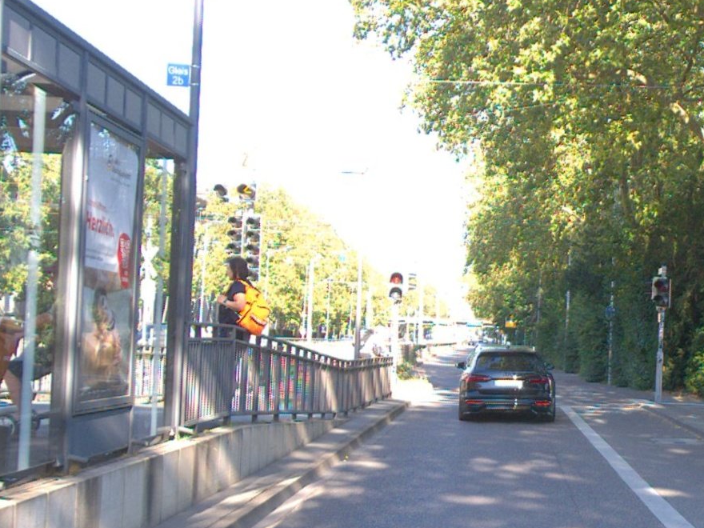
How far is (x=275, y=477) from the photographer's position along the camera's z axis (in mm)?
14086

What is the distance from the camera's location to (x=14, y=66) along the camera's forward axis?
7.33 meters

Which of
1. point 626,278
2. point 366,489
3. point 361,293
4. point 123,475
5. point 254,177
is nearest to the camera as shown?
point 123,475

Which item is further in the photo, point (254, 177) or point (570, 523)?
point (254, 177)

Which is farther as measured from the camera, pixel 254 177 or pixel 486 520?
pixel 254 177

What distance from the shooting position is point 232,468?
40.6 ft

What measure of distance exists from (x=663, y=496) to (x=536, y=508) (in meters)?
1.79

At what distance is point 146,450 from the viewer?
35.3 feet

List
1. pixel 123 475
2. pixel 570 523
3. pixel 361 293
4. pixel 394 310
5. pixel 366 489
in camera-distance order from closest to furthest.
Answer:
pixel 123 475 → pixel 570 523 → pixel 366 489 → pixel 361 293 → pixel 394 310

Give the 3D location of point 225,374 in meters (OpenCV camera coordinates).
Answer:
(-1.21, 1.02, 12.71)

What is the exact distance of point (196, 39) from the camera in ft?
39.4

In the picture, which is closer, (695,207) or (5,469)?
(5,469)

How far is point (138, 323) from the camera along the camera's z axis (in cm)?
959

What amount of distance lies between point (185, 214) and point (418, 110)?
19203mm

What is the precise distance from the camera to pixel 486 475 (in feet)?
50.9

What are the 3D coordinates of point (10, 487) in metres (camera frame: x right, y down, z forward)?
(-1.96, 1.24, 7.75)

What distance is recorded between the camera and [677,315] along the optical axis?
134 ft

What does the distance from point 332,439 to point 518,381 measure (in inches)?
220

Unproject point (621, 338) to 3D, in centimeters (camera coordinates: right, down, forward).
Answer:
(1067, 279, 5063)

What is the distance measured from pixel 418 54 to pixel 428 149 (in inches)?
83.5

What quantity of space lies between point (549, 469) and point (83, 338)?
9.14 metres

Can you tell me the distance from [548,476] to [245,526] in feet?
19.1

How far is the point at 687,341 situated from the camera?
134 feet
